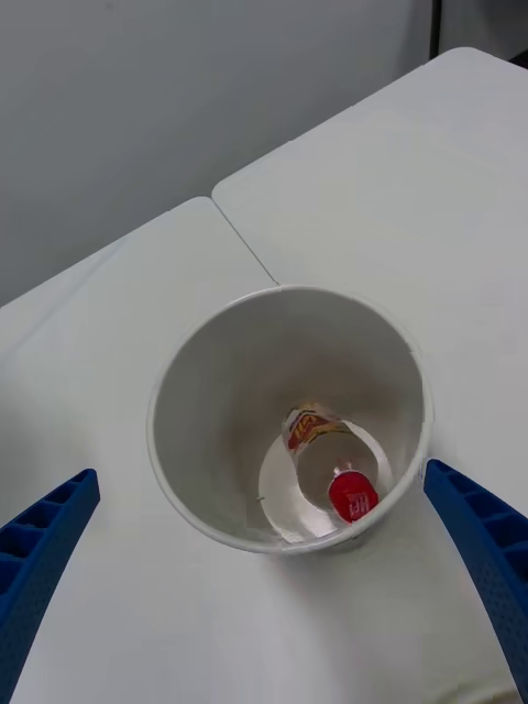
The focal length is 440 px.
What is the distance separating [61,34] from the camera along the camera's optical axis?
0.957 metres

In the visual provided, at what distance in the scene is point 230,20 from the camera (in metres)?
1.084

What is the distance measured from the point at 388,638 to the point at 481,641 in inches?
3.19

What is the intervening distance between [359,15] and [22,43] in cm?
91.8

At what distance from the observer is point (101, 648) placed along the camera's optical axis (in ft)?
1.503

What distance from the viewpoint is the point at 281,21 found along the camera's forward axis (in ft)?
3.751

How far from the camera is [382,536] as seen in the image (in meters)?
0.452

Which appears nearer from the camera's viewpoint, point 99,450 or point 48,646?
point 48,646

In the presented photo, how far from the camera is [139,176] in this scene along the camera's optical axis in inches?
49.57

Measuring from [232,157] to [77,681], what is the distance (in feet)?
4.343

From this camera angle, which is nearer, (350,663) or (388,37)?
(350,663)

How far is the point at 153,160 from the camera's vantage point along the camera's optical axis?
124.3cm

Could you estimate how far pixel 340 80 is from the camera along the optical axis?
134.6cm

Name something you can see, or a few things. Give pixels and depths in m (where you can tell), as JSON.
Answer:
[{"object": "bottle", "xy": [330, 462]}, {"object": "gray bin", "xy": [209, 374], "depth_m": 0.397}]

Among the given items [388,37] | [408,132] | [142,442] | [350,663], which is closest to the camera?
[350,663]

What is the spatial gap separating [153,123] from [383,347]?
110.6cm

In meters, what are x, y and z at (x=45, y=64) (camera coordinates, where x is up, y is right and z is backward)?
(0.670, -0.491, -0.982)

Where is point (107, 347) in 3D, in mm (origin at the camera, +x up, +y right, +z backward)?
(13, -241, -685)
